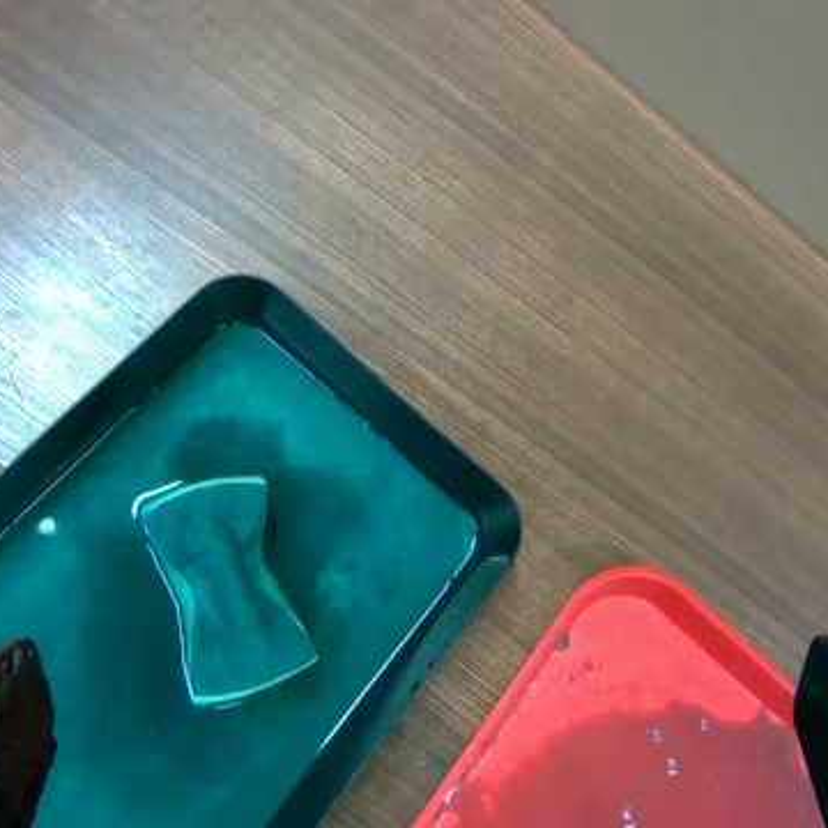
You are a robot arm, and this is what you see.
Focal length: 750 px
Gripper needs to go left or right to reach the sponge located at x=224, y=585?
left
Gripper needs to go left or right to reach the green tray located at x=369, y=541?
left
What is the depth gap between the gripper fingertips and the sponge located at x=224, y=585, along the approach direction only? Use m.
~0.178m
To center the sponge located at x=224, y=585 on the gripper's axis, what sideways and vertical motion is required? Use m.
left 0.084m; down 0.129m
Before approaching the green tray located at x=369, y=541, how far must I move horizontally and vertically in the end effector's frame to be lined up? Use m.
left 0.028m; down 0.141m
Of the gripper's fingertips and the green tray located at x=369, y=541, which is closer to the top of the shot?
the green tray located at x=369, y=541
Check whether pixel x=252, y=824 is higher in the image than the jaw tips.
no
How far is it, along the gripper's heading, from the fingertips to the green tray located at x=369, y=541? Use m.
~0.227m
